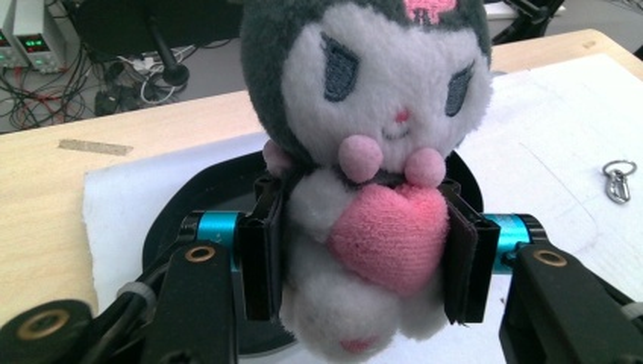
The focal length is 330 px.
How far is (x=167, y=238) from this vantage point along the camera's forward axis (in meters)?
0.262

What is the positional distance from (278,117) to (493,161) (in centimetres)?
37.7

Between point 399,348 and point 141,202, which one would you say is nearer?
point 399,348

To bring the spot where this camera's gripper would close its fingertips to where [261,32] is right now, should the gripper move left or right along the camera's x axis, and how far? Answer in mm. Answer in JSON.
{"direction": "left", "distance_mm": 21}

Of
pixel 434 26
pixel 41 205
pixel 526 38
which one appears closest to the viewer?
pixel 434 26

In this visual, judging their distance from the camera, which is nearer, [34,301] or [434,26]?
[434,26]

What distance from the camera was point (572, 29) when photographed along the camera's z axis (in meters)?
2.098

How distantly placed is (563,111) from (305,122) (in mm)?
530

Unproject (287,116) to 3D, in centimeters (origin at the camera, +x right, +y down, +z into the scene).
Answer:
(-0.6, -1.2, 6.2)

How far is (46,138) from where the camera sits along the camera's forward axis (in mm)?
322

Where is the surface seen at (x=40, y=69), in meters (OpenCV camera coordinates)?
(-0.981, -0.391, 1.141)

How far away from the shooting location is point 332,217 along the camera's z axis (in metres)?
0.063

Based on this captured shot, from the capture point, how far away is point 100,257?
0.250 meters

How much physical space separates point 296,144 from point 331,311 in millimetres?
33

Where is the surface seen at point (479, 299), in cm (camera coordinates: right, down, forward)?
(3.4, 2.5, 7.0)

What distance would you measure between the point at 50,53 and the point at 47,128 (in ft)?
3.593

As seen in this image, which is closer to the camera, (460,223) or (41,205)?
(460,223)

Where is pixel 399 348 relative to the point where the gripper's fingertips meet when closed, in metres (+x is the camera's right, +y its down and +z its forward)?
(0.049, 0.121, 0.136)

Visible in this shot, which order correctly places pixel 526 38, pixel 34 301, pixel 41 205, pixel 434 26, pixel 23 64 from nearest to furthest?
pixel 434 26
pixel 34 301
pixel 41 205
pixel 23 64
pixel 526 38

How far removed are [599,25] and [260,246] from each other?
305.7cm

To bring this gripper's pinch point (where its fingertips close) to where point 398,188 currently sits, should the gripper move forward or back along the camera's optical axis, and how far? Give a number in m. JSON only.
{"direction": "back", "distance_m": 0.047}

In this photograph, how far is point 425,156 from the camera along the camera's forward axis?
0.064 meters

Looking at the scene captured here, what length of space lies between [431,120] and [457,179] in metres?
0.294

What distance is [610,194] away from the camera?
1.232 feet

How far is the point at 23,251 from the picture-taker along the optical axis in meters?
0.261

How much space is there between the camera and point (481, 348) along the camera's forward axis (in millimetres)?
259

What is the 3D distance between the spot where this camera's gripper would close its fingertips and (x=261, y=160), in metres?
0.193
